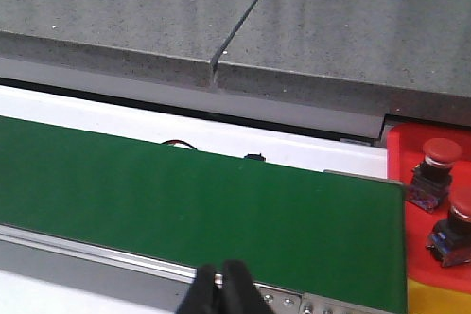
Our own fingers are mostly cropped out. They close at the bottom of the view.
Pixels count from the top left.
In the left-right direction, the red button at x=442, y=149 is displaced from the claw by 8.8 in right.
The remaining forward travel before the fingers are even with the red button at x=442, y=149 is 14.1 in.
